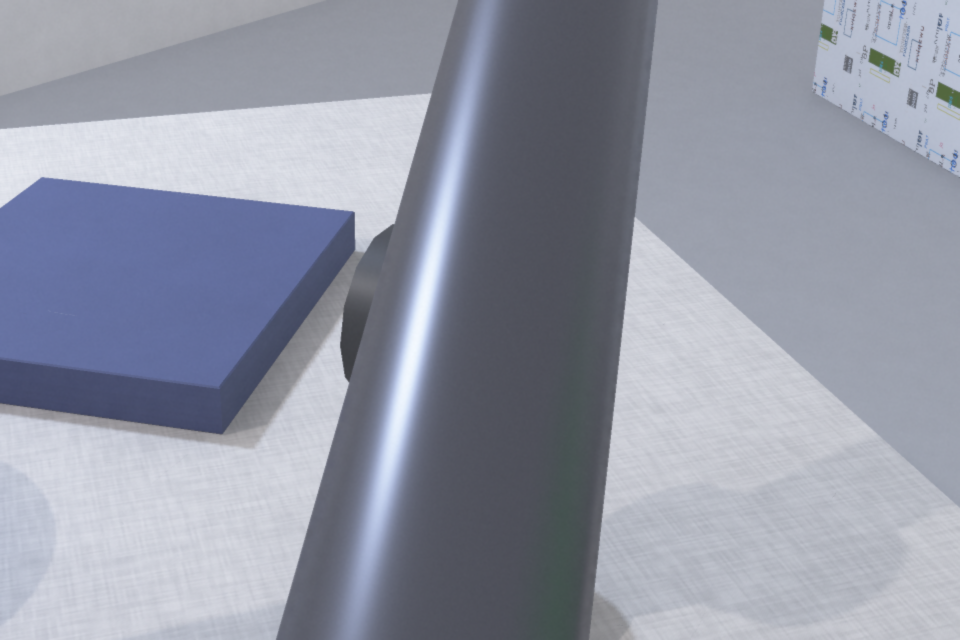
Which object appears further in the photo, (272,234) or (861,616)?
(272,234)

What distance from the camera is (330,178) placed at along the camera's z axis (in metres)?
0.980

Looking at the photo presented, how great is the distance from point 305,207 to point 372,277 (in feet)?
1.241

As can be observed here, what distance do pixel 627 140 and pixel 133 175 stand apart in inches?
28.47

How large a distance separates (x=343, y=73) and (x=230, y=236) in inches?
111.05

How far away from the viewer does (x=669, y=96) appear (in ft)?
11.454

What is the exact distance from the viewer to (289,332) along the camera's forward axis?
76.6cm

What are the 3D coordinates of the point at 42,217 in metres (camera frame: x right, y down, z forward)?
(-0.255, -0.060, 0.842)

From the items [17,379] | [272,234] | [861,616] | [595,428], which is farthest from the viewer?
[272,234]

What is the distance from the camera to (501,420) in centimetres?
23.4

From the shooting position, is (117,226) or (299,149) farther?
(299,149)

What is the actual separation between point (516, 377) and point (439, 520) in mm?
33

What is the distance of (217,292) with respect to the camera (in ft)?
2.496

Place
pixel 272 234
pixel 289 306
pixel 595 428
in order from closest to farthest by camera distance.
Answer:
pixel 595 428, pixel 289 306, pixel 272 234

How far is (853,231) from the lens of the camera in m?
2.783

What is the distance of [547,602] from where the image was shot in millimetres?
218

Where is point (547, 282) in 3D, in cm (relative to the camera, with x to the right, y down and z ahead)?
(1.2, -0.7, 26.0)

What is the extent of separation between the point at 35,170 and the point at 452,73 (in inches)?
28.71

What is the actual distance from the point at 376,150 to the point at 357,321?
548 mm

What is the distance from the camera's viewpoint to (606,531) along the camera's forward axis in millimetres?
623

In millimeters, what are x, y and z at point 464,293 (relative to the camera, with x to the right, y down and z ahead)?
(-3, -5, 254)

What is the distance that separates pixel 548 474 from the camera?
232 mm

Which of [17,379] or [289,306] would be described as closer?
[17,379]
